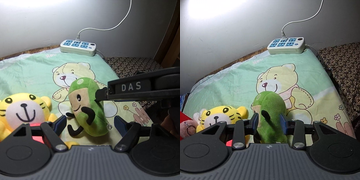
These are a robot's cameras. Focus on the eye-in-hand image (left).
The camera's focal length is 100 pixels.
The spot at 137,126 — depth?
8.8 cm

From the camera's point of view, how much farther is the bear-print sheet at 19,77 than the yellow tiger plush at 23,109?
14.9 cm

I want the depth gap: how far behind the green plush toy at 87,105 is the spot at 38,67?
15.3 cm

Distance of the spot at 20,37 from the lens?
37.7 cm

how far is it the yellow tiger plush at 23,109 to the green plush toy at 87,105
11.9 cm

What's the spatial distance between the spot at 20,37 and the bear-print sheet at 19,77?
25.4 cm

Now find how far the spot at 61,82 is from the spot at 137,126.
27.2 cm

